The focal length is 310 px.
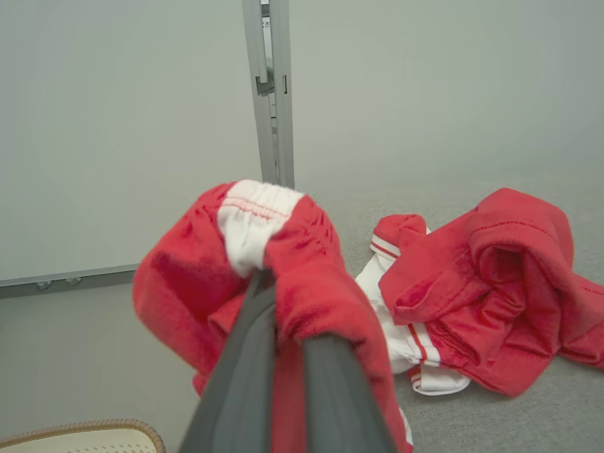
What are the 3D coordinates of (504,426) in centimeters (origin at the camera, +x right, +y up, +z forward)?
(13.3, -13.1, 19.4)

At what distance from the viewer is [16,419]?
1.736 feet

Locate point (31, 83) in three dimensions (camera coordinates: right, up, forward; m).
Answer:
(-0.545, 0.292, 0.579)

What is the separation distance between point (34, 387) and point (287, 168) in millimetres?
771

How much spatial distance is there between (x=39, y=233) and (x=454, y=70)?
3.548ft

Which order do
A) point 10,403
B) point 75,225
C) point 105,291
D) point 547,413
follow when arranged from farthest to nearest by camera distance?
point 105,291 > point 75,225 > point 10,403 > point 547,413

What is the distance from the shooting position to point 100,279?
0.899 m

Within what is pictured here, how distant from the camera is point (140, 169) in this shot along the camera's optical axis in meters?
0.705

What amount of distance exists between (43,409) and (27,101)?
2.115 feet

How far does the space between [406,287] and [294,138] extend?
562 mm

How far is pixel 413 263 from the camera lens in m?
0.264

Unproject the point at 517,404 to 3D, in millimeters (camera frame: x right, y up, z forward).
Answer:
(147, -122, 204)

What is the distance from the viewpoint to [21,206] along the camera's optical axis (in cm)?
69.0

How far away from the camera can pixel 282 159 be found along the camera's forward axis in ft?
2.481

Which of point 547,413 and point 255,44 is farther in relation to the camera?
point 255,44

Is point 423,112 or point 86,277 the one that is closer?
point 423,112

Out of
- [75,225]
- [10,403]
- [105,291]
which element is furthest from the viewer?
[105,291]

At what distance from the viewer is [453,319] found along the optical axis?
0.213m

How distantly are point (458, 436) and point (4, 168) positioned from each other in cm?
94.5

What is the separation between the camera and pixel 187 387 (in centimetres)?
60.2

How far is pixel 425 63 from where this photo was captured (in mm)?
706

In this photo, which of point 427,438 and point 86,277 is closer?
point 427,438

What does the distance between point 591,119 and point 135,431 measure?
124.5cm
